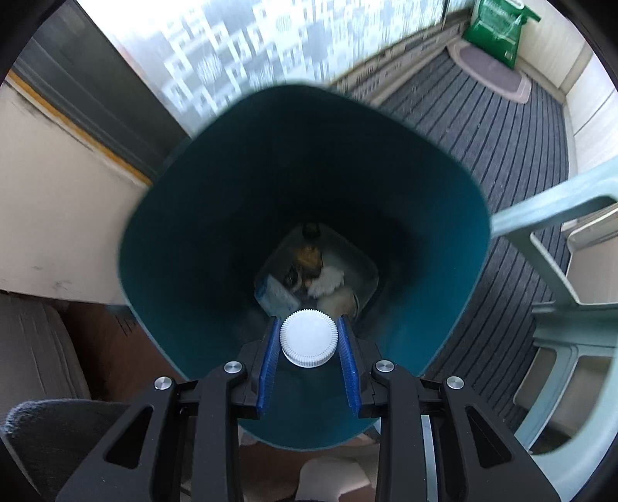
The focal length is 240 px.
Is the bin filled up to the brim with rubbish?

No, there are only a few bits of rubbish at the bottom.

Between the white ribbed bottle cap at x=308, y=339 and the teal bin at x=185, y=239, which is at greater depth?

The teal bin

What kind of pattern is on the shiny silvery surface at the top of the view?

Interlocking squares and round motifs

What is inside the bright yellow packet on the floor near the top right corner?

The packet near the top right corner is green, not yellow, and its contents can't be seen.

